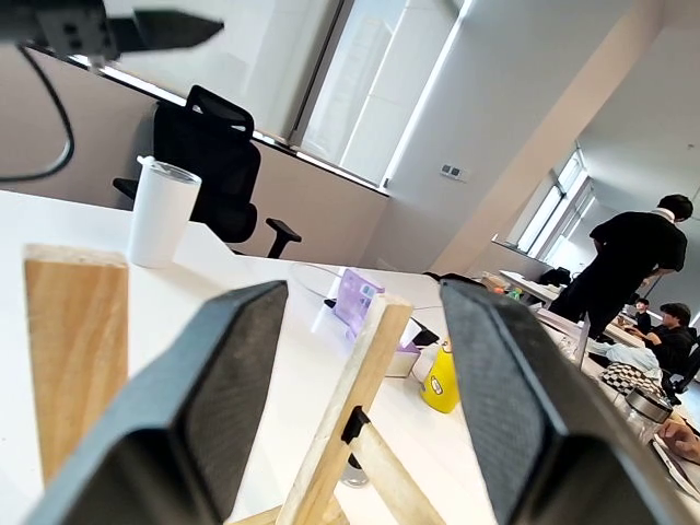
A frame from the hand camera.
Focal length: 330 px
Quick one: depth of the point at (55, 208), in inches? 22.2
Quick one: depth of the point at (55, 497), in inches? 1.7
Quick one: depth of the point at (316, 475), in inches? 6.5
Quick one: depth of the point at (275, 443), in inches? 13.1
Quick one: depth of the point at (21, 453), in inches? 9.4
